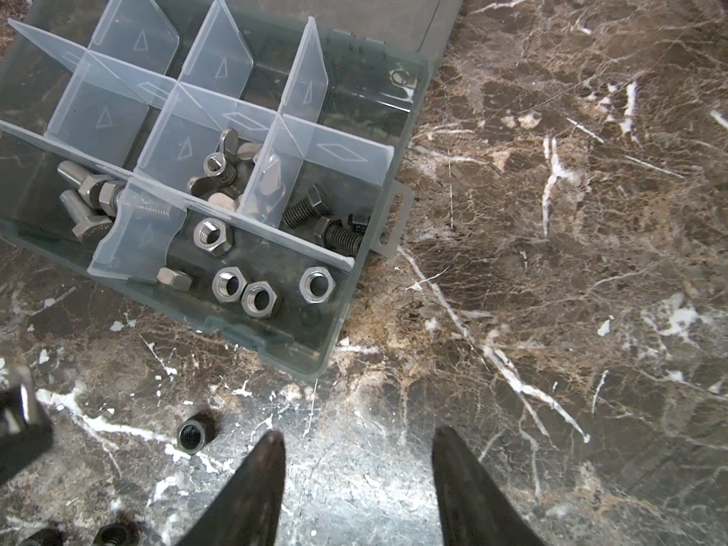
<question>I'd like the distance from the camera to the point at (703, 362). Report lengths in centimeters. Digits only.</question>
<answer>20</answer>
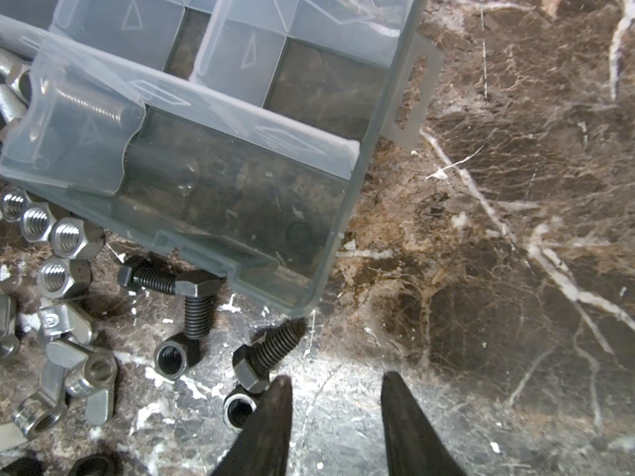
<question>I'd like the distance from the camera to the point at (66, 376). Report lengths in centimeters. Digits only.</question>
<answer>17</answer>
